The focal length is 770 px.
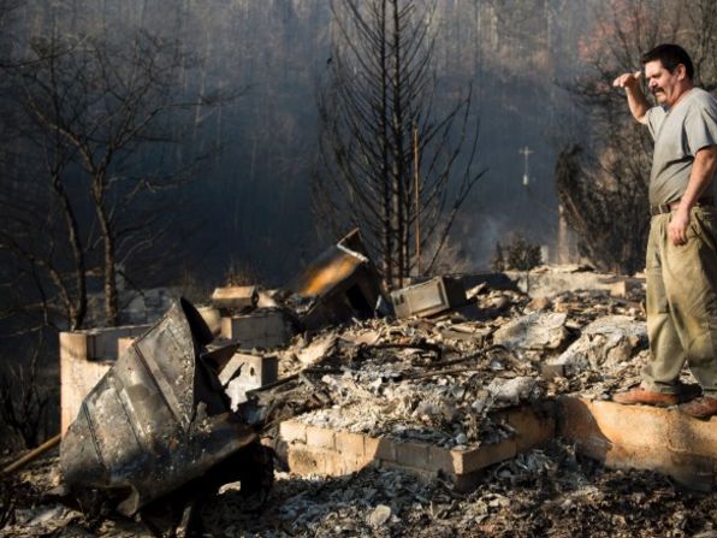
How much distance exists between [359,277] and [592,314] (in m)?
2.99

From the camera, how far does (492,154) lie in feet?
174

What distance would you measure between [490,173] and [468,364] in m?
47.8

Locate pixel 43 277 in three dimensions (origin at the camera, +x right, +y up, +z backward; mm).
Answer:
(-10771, -289, -27028)

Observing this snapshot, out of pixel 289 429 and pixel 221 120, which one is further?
pixel 221 120

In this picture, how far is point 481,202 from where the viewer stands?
1862 inches

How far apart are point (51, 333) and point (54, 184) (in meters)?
13.6

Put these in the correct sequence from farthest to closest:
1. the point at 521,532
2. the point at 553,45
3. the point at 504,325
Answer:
the point at 553,45 > the point at 504,325 > the point at 521,532

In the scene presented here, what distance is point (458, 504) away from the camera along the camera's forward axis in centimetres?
363

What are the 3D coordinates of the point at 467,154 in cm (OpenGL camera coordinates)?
(772, 810, -5456)

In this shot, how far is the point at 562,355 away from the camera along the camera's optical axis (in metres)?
5.10

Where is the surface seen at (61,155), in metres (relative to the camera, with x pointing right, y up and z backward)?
(-5.04, 1.93, -13.41)

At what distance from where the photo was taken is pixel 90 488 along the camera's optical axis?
3.55 m

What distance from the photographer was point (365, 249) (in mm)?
9568

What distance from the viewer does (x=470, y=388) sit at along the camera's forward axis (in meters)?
4.40

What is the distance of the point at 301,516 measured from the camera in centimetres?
368

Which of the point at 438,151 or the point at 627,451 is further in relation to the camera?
the point at 438,151

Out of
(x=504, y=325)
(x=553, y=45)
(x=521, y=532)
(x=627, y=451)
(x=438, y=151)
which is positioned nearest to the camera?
(x=521, y=532)

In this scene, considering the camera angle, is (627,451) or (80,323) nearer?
(627,451)

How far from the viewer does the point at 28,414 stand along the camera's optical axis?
31.5 ft

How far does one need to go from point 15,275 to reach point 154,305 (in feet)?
17.1

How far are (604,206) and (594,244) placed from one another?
110cm

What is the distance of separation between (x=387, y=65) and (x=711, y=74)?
1389 cm
